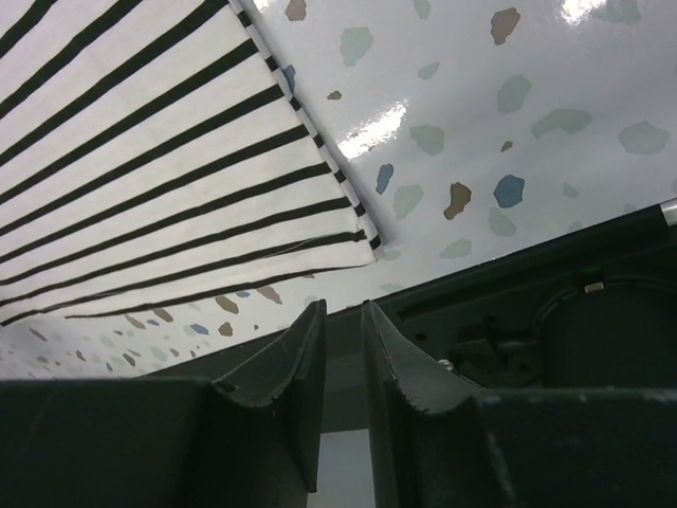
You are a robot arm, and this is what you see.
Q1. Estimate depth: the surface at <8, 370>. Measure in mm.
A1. 529 millimetres.

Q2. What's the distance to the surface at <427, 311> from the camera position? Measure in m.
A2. 0.22 metres.

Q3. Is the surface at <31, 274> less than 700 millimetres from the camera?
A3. Yes.

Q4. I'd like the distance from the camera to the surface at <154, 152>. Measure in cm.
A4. 22 centimetres.

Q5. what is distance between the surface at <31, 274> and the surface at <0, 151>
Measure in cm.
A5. 13 centimetres.

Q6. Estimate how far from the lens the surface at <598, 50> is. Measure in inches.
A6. 5 inches.

